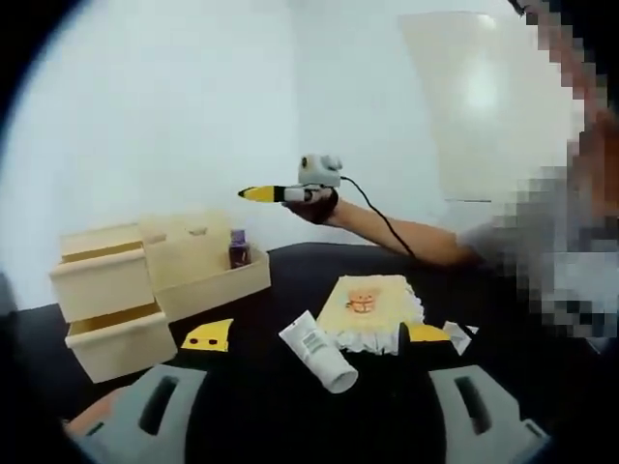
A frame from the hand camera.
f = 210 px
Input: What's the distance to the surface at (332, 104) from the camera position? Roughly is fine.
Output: 63 centimeters.
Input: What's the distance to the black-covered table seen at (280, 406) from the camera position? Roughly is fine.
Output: 11 centimeters.
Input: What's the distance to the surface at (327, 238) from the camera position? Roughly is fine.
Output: 75 centimeters.
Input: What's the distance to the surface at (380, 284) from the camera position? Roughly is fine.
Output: 29 centimeters.
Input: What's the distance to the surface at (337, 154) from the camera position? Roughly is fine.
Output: 66 centimeters.
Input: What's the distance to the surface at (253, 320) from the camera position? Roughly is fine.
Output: 25 centimeters.
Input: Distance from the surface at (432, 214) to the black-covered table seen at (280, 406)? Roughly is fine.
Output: 57 centimeters.
